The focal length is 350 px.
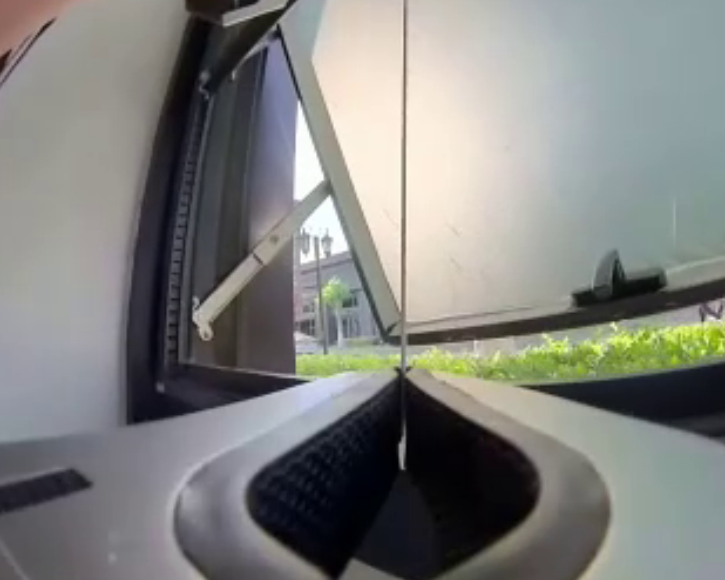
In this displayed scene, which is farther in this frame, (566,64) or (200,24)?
(200,24)

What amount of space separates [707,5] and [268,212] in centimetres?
67.0

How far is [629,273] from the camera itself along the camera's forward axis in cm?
36.8

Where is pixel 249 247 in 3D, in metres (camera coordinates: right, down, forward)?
(-0.167, -0.058, 0.521)

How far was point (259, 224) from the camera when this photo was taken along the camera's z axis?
1.778 ft

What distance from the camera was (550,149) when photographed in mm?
390

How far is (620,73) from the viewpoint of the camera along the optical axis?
11.72 inches

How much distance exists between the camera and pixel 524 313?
478mm

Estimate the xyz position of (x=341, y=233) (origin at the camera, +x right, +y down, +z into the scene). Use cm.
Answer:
(-3.8, -9.8, 62.8)

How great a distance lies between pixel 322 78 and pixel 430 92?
24.0cm

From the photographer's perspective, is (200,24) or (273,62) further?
(273,62)

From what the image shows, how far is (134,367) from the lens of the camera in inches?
16.85

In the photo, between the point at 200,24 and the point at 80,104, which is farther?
the point at 200,24

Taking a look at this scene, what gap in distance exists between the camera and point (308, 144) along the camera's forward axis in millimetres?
609

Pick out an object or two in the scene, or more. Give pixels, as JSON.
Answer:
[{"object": "thin pull cord", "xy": [404, 130]}, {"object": "frosted glass sash", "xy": [620, 62]}]

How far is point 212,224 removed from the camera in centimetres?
46.8

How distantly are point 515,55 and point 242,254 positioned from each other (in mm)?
474

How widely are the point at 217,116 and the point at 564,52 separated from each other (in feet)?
1.63
